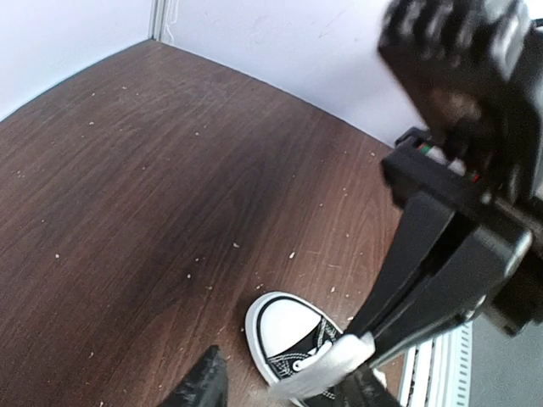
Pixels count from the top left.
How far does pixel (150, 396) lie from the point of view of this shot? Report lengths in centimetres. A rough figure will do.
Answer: The depth is 20 cm.
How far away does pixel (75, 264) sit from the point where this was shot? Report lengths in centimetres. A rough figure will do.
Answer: It's roughly 24 cm from the lens.
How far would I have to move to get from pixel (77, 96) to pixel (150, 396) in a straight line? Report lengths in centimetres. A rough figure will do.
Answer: Around 48 cm.
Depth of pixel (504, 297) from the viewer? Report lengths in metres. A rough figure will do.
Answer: Somewhere near 0.10 m.
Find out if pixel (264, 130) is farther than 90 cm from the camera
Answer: No.
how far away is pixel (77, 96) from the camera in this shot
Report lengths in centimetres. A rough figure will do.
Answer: It's about 39 cm away.
